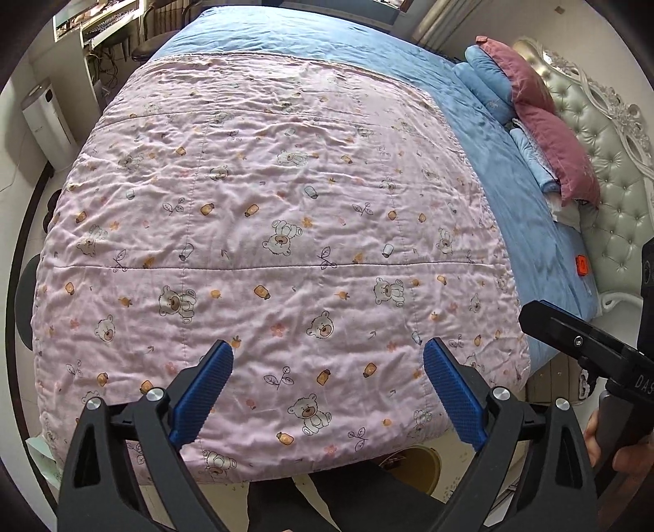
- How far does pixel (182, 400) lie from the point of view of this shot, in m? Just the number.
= 0.073
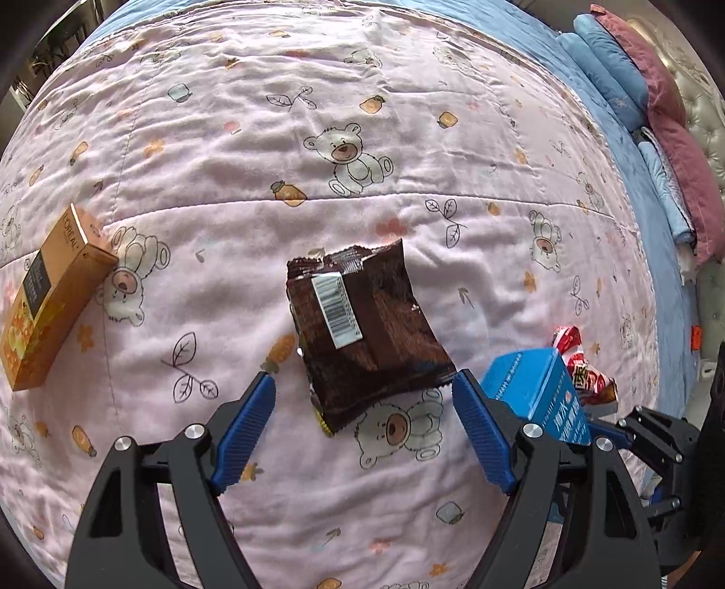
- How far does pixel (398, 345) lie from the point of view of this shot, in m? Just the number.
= 0.131
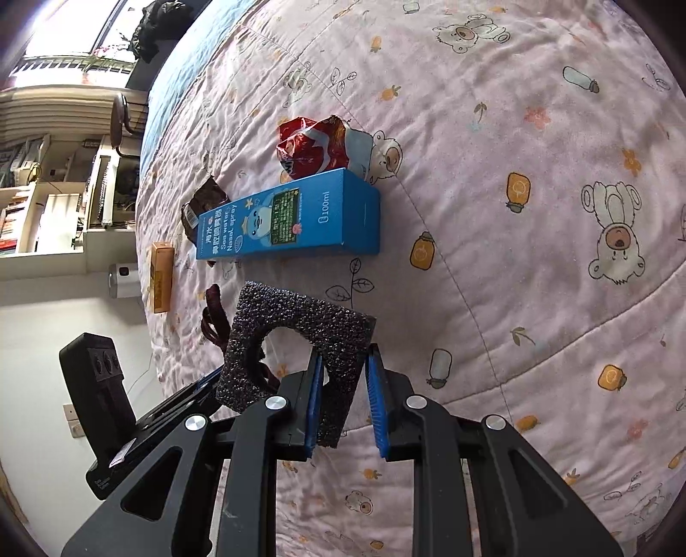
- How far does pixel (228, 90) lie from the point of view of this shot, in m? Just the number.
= 0.290
